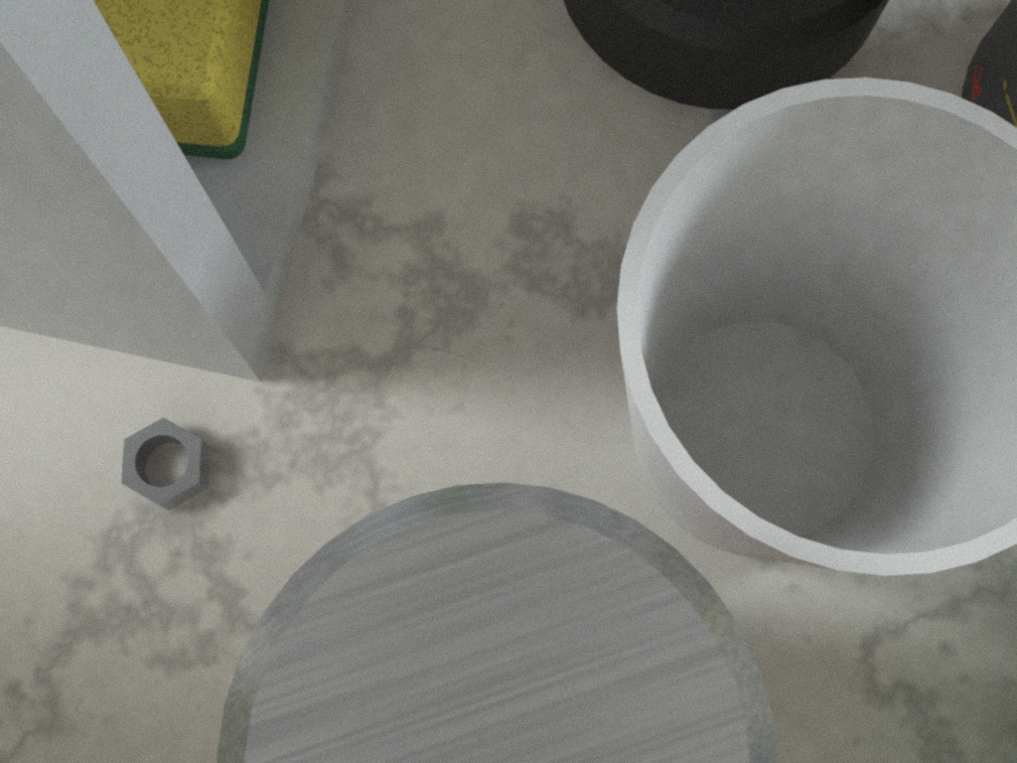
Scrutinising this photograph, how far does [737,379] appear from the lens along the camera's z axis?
0.284 m

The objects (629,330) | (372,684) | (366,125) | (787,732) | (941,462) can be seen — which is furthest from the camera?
(366,125)

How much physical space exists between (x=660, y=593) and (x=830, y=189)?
103mm

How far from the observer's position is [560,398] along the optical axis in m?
0.287

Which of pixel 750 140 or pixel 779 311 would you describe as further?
pixel 779 311

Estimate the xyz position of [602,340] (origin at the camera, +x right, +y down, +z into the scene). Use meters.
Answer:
(0.021, -0.009, 0.290)

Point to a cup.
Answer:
(831, 330)

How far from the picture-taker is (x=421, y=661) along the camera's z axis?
15.4 cm

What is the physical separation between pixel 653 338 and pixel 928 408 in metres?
0.057

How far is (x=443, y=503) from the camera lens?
0.160 metres

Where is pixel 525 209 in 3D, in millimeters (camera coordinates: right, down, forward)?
(4, -39, 296)

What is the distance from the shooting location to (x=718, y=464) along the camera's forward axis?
0.279m

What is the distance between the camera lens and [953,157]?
21.3 cm

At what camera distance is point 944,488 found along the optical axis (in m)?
0.233

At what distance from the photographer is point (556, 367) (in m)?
0.288

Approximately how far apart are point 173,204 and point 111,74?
3.7 centimetres

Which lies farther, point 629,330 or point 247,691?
point 629,330

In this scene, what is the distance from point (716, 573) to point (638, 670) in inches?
5.02
